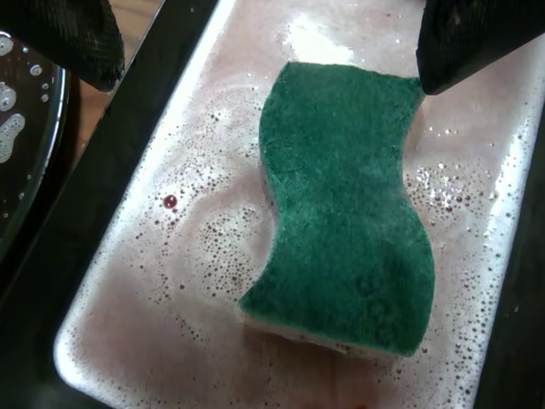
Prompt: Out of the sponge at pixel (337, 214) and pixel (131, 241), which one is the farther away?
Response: Pixel (131, 241), I'd say.

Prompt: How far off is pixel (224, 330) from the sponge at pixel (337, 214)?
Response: They're about 74 mm apart.

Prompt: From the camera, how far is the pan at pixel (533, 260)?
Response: It's roughly 158 mm from the lens.

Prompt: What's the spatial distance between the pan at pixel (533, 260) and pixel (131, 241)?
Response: Somewhere around 185 mm.

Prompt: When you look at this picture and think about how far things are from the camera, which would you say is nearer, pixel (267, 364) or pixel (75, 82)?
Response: Pixel (267, 364) sits closer.

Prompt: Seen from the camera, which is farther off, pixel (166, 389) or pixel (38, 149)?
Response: Probably pixel (38, 149).

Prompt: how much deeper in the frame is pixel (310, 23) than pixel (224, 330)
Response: It's 40 mm deeper.

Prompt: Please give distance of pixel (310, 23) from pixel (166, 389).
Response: My estimate is 201 mm.

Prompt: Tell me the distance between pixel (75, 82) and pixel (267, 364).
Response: Close to 192 mm.

